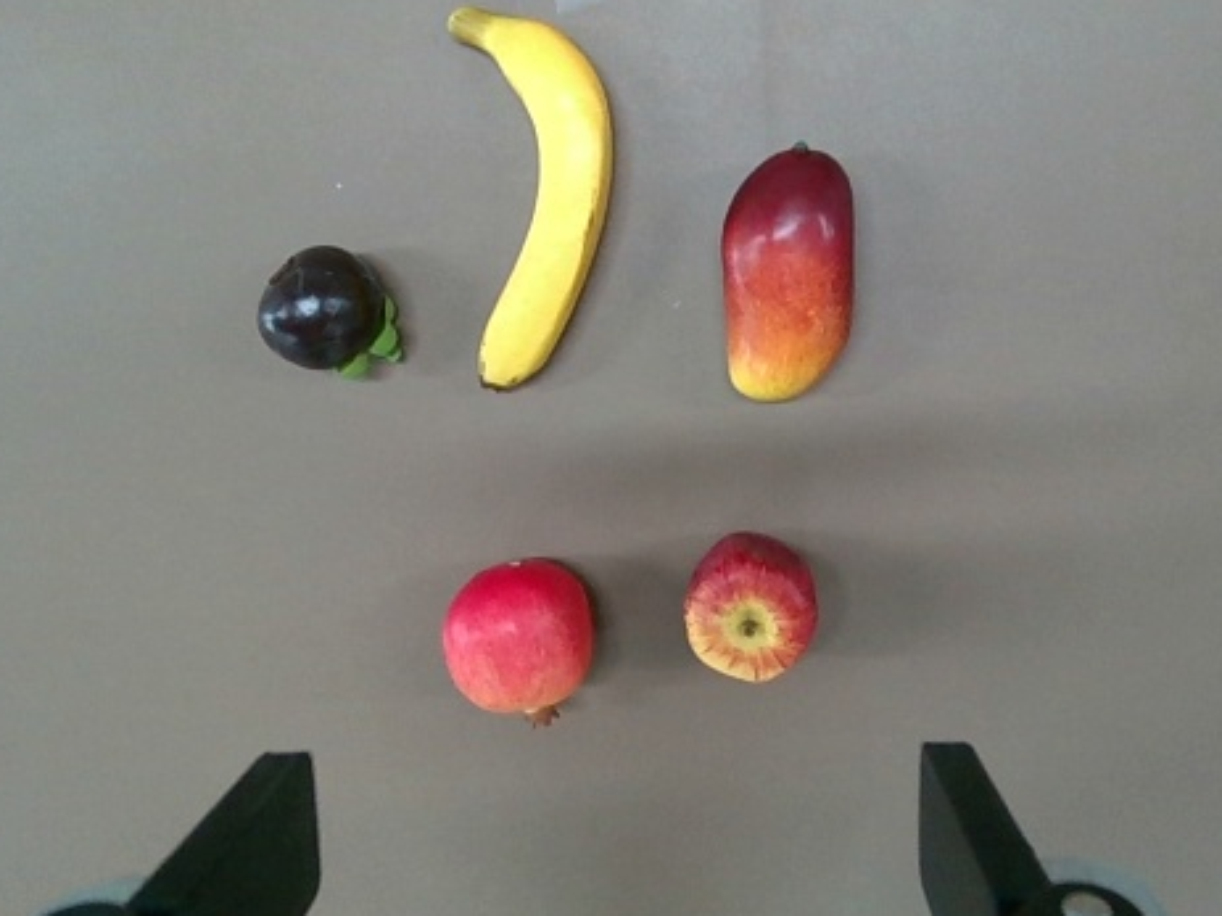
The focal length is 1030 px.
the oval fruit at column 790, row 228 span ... 11.6 cm
